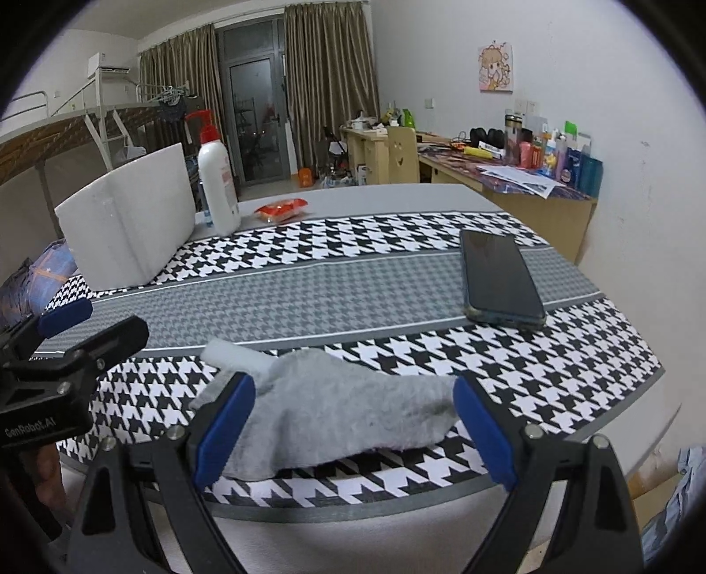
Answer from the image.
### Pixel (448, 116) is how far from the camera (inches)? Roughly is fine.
58 in

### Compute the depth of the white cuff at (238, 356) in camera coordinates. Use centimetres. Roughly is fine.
17 cm

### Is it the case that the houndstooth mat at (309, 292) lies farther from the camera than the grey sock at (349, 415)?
yes

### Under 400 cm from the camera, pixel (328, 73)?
yes

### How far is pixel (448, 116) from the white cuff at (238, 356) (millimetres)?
2005 mm

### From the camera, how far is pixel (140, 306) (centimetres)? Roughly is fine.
25 cm

